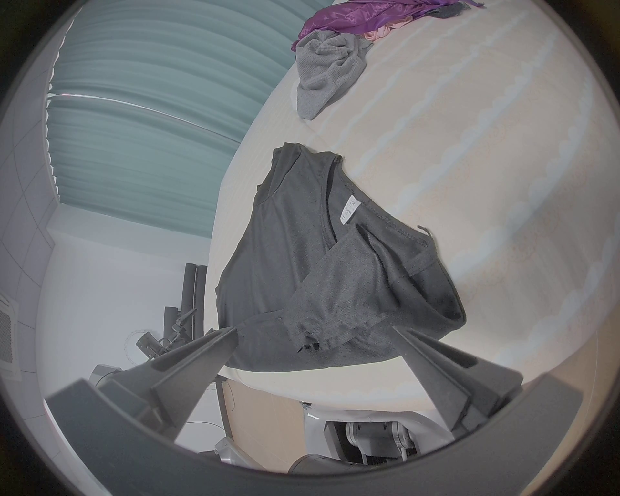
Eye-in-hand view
| range to the point at (369, 160) | 18.4 centimetres |
| range to the point at (387, 129) | 17.0 centimetres |
| range to the point at (428, 168) | 12.9 centimetres |
